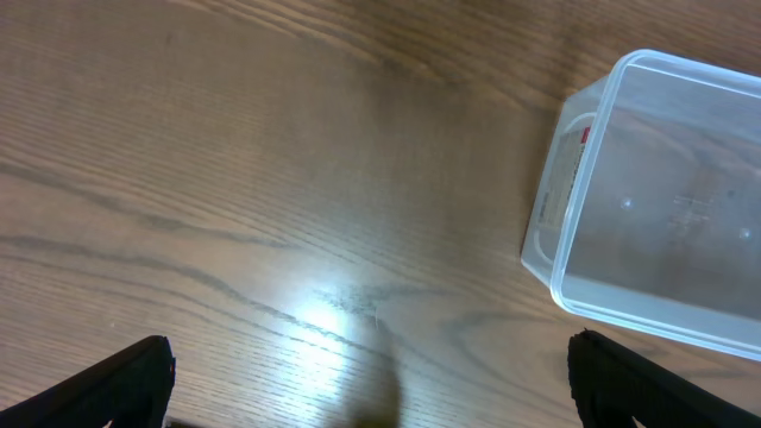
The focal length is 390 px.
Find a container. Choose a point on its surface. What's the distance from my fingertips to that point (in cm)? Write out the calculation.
Where the fingertips would meet: at (379, 351), depth ~ 9.5 cm
Container: at (643, 243), depth ~ 36.3 cm
Ahead = object depth - fingertip depth = 36.3 - 9.5 = 26.8 cm
Right of the fingertips ~ 24.8 cm
Down from the fingertips ~ -0.7 cm
Distance = sqrt(ahead**2 + right**2 + down**2) = sqrt(26.8**2 + 24.8**2 + (-0.7)**2) = 36.5 cm
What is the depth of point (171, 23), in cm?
34.0
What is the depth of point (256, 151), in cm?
35.1
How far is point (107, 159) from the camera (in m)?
0.350
